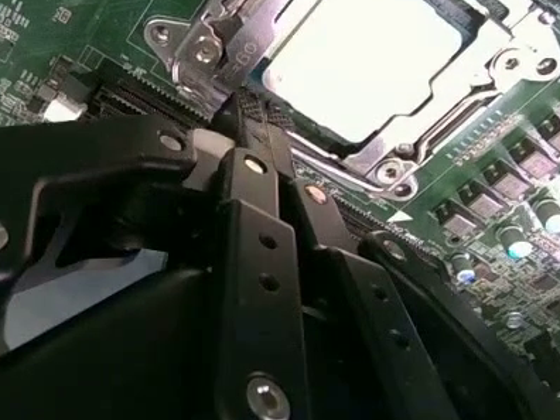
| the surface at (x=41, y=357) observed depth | 6.2 cm. |
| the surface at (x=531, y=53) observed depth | 15.6 cm. |
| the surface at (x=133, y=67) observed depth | 15.8 cm. |
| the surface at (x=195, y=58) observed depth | 15.2 cm. |
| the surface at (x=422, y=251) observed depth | 20.9 cm. |
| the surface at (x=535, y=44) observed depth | 15.8 cm. |
